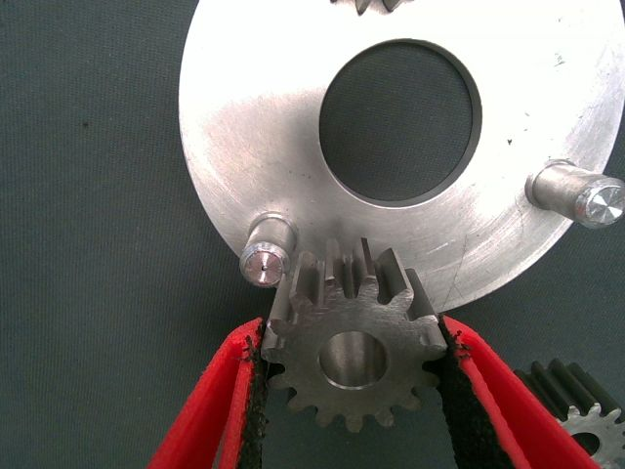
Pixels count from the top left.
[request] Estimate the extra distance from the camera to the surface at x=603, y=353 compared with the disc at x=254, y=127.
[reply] Around 38 mm
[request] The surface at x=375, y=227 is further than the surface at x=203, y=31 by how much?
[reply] Around 22 mm
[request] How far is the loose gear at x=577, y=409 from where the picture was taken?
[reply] Around 135 mm
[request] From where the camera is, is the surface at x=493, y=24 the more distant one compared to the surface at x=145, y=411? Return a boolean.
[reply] False
